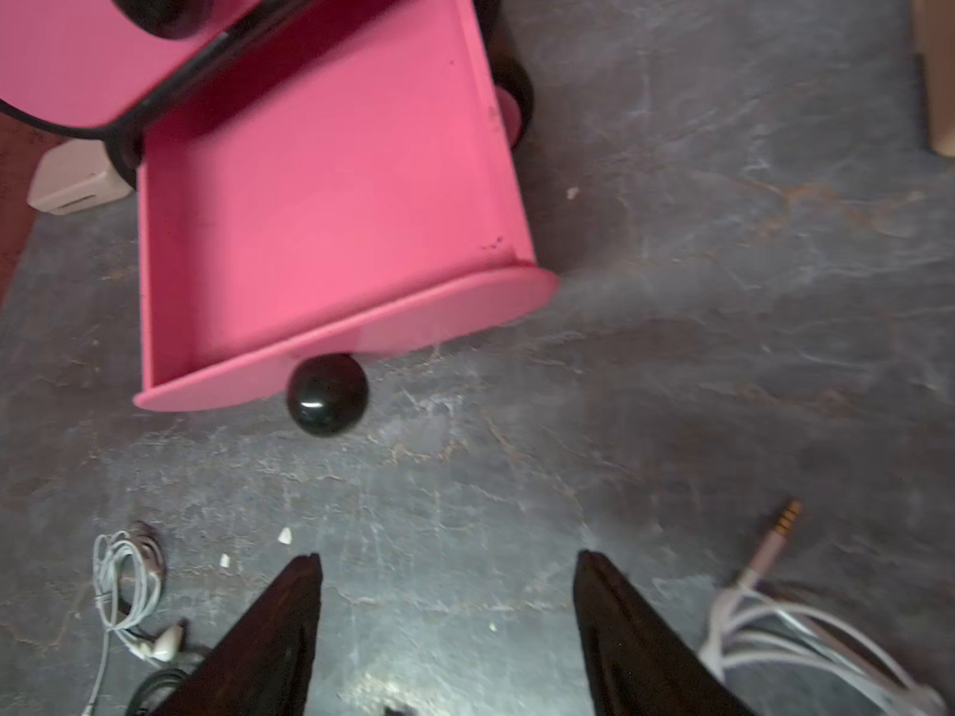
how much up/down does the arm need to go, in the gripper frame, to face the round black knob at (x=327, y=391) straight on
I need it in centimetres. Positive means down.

-1.2

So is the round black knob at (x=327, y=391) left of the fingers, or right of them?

left

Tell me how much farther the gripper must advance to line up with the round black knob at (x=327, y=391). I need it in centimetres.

5.7

